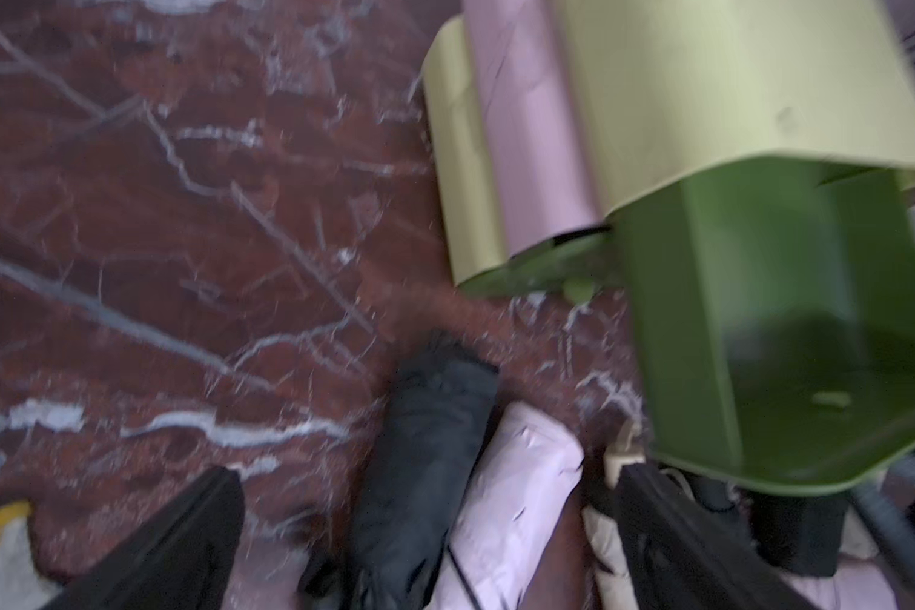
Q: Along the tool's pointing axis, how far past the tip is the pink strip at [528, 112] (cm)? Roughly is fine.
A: 18 centimeters
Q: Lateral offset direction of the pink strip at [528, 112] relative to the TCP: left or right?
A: right
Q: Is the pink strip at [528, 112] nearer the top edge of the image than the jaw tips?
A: yes
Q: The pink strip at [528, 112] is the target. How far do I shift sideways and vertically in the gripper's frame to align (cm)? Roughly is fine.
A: right 6 centimeters, up 5 centimeters
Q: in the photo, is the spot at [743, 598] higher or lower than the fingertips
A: lower
